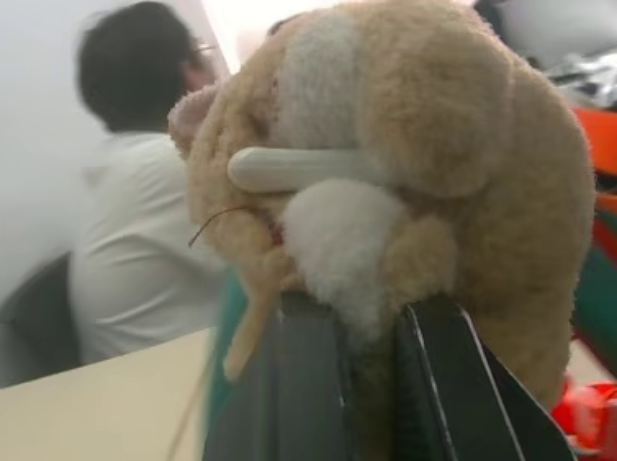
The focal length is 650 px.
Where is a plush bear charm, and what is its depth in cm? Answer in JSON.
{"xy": [387, 162], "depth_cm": 9.4}
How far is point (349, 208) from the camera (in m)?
0.092
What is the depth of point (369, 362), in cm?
8.4
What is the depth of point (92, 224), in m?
1.019
